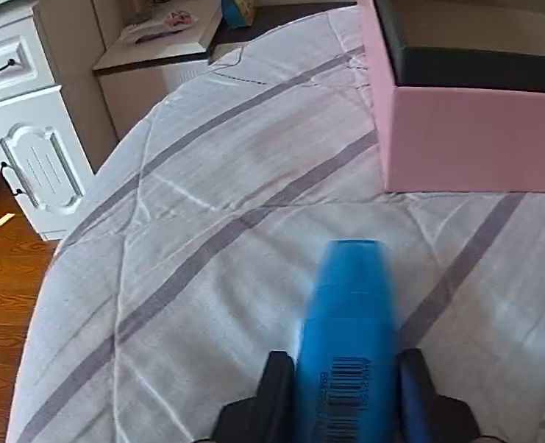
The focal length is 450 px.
Query: Can you see whether the point at (385, 154) or the point at (204, 121) is farther from the camera?
(A) the point at (204, 121)
(B) the point at (385, 154)
Result: (A)
Query: Can you see whether the point at (122, 204) or the point at (40, 257) is farther from the camera?
(A) the point at (40, 257)
(B) the point at (122, 204)
Result: (A)
Query: Can you see whether the point at (472, 283) or the point at (130, 257) is farther from the camera?
(A) the point at (130, 257)
(B) the point at (472, 283)
Result: (A)
Query: Along the viewing direction, how far away is the point at (535, 269)?
(A) 13cm
(B) 9cm
(C) 33cm
(D) 21cm
Result: (A)
Query: Tell me how far it is between the point at (122, 204) and the point at (130, 257). (in cm) No need to be exact.
Result: 3cm
Query: I'm wondering how far the point at (535, 269) is from the point at (204, 121).
(A) 16cm
(B) 69cm
(C) 8cm
(D) 33cm
Result: (A)
Query: How far is it from the point at (40, 257) over to the point at (472, 283)?
(A) 22cm
(B) 131cm
(C) 72cm
(D) 40cm
Result: (B)
